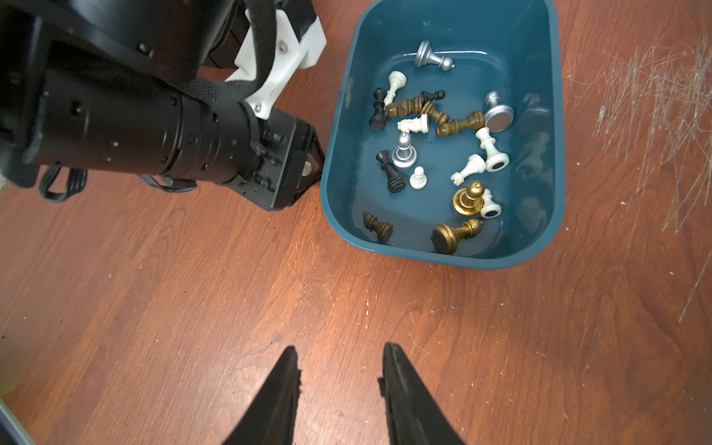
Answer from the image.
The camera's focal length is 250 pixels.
How much more must the gripper move forward for its fingers to be level with the gold pawn seen at (448, 235)?
(A) 0.488 m
(B) 0.242 m
(C) 0.986 m
(D) 0.120 m
Answer: D
Left or right of the claw is the gold pawn seen at (448, 235)?
(A) right
(B) left
Answer: A
wrist camera vertical offset from the gripper axis to the teal storage box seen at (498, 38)
(A) down: 0.129 m
(B) up: 0.129 m
Answer: B
Does the teal storage box appear on the left or right relative to the tool tip?
(A) right
(B) left
Answer: A
